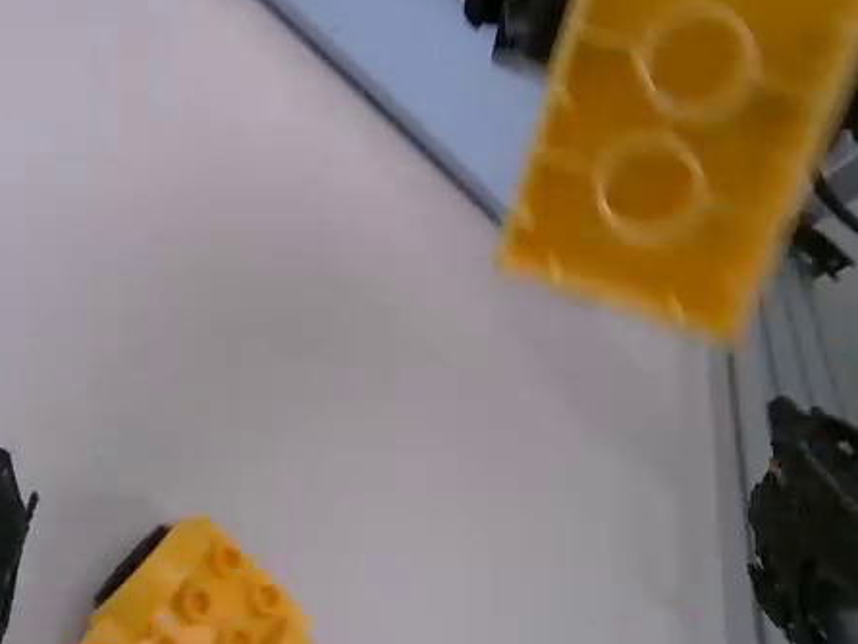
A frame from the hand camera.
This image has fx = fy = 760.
[request] Relative to where the hand is now, is the yellow block at [718, 35] left or right?
[reply] right
